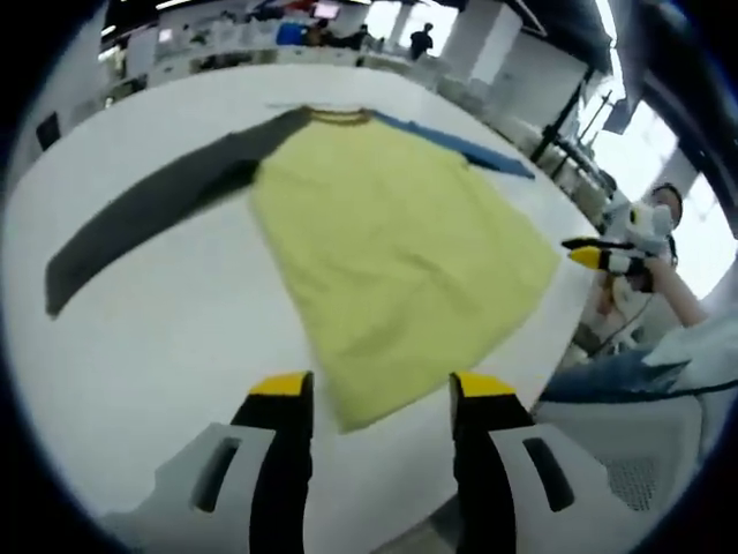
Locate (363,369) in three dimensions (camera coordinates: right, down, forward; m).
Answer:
(-0.009, 0.062, 0.144)

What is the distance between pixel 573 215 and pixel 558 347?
1.634 ft

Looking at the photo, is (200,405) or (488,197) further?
(488,197)

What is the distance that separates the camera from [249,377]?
0.122 metres

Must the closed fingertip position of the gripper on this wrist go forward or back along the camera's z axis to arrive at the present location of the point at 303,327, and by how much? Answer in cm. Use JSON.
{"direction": "forward", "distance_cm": 2.8}

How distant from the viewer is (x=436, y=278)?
0.683 ft

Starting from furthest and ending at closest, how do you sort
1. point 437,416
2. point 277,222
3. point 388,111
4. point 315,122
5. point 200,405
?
point 388,111 > point 315,122 > point 277,222 > point 437,416 > point 200,405

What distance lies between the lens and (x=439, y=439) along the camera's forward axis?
131 mm

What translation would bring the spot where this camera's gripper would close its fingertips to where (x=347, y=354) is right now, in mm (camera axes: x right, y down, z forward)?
(-17, 3, 22)

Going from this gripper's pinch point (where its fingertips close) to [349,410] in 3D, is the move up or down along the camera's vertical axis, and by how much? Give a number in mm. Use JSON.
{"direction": "down", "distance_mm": 33}

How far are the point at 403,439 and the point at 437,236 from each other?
0.188 metres

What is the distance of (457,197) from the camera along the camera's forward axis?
30.5cm

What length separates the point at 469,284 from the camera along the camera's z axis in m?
0.217

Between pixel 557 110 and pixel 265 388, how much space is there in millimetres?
5187

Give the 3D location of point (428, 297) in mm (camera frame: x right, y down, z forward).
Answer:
(40, 22, 194)

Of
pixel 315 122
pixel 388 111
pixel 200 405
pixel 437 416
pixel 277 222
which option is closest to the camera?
pixel 200 405

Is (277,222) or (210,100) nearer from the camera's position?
(277,222)

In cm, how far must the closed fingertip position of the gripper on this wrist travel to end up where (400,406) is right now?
4.2

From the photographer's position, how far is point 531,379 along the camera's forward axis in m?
0.176

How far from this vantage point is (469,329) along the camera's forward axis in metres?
0.187

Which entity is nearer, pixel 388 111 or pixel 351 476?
pixel 351 476

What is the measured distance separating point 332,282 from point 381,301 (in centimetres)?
3.8

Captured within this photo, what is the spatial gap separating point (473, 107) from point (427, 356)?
369.3 cm

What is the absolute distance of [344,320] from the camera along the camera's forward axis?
0.161 meters

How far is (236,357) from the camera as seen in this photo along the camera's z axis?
12.6 centimetres

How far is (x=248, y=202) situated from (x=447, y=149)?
360 millimetres

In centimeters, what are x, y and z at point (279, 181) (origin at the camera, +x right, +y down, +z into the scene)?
(-10.0, -8.9, 22.3)
